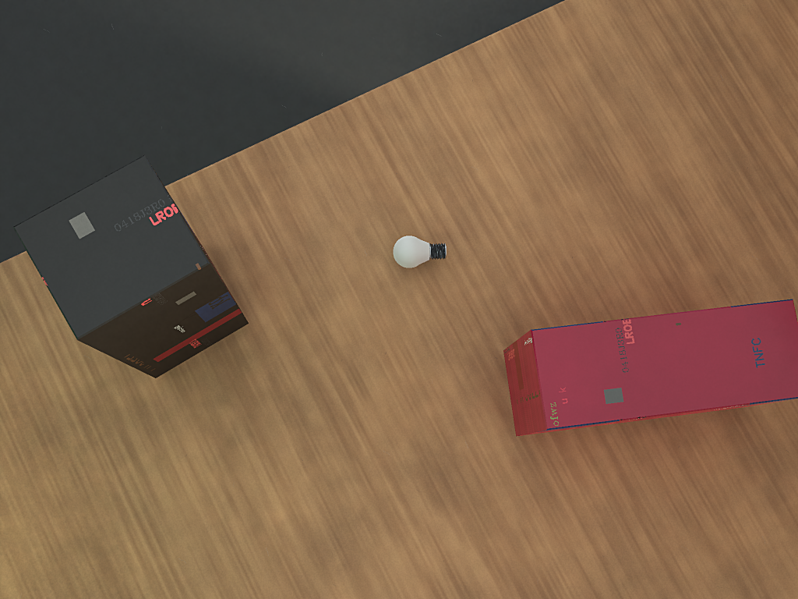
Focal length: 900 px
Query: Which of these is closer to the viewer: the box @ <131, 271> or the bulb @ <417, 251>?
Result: The box
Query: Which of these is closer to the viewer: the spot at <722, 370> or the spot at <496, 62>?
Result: The spot at <722, 370>
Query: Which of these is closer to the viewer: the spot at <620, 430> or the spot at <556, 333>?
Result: The spot at <556, 333>
